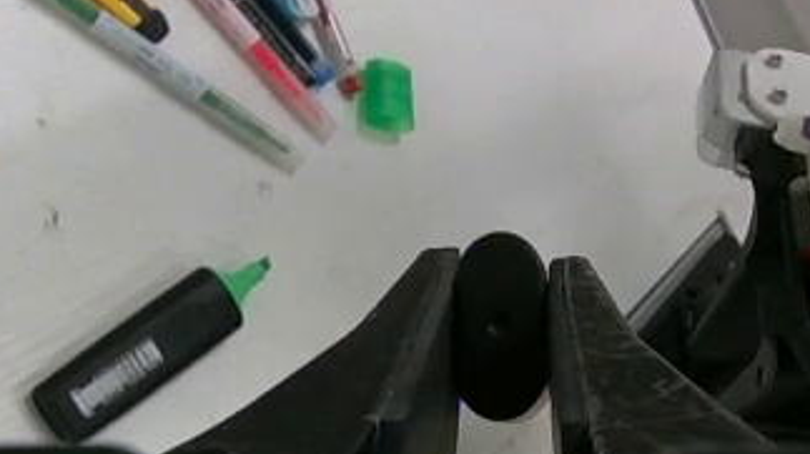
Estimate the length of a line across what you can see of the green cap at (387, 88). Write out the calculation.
Actual span ≈ 3.5 cm
Edges: (387, 61), (387, 134)
Apparent span = 134 - 61 = 73 px
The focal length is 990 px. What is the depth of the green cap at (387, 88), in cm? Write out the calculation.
Distance = focal length · actual span / apparent span = 990 · 3.5 / 73 = 47.5 cm
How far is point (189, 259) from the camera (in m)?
0.37
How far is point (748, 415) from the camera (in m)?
0.40
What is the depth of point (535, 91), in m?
0.58
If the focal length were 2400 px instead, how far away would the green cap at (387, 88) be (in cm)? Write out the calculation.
Distance = focal length · actual span / apparent span = 2400 · 3.5 / 73 = 115.1 cm
